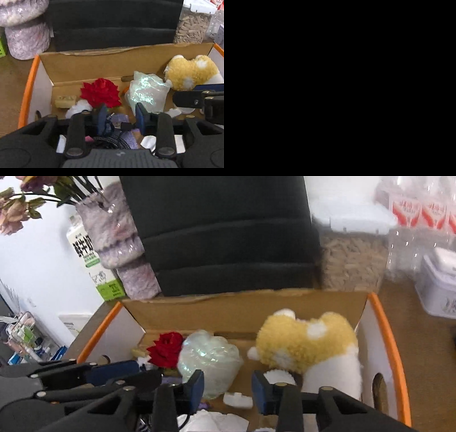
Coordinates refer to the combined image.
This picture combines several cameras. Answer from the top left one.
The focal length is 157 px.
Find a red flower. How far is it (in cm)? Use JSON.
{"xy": [100, 94], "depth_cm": 21.2}
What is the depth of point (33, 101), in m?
0.166
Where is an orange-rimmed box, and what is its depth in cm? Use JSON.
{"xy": [28, 86], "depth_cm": 16.4}
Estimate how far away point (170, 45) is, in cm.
25.4
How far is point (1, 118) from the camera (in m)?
0.195
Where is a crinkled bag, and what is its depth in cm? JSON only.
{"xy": [147, 93], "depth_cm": 19.2}
